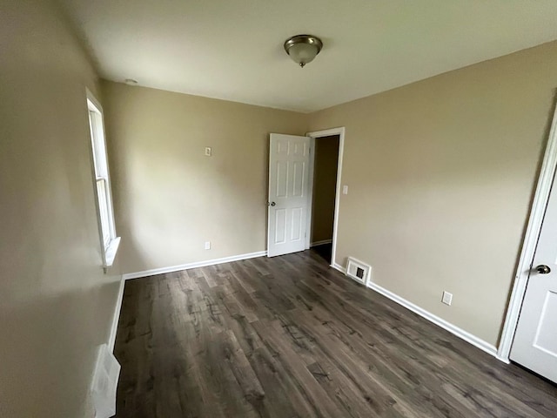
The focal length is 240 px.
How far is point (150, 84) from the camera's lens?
278 cm

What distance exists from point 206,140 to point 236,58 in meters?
1.44

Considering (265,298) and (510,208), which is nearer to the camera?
(510,208)

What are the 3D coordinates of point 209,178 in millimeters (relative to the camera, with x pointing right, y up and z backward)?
(-983, 439, -3375)

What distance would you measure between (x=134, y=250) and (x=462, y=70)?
4013mm

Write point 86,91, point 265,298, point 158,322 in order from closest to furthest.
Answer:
point 86,91, point 158,322, point 265,298

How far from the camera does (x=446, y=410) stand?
153 cm

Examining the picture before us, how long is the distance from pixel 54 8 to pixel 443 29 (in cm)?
228

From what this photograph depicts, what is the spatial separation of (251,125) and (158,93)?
1.26m

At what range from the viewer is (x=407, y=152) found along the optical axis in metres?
2.55

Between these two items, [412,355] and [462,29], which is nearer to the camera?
[462,29]

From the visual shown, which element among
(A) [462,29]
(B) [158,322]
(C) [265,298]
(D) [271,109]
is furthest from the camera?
(D) [271,109]

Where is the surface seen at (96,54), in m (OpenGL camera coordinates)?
(-1.53, 1.29, -1.99)

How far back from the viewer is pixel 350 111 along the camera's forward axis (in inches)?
126

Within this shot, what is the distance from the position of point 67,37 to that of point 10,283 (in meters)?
1.58

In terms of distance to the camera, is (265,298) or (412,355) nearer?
(412,355)

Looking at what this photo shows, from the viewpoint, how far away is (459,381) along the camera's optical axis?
1745 millimetres

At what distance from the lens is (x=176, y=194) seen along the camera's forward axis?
10.5ft

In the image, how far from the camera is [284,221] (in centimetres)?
403

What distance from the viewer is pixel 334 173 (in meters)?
4.63

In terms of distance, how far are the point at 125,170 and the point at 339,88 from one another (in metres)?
2.70

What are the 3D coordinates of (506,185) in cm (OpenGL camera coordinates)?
(180, 19, -188)

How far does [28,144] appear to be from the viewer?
88 centimetres
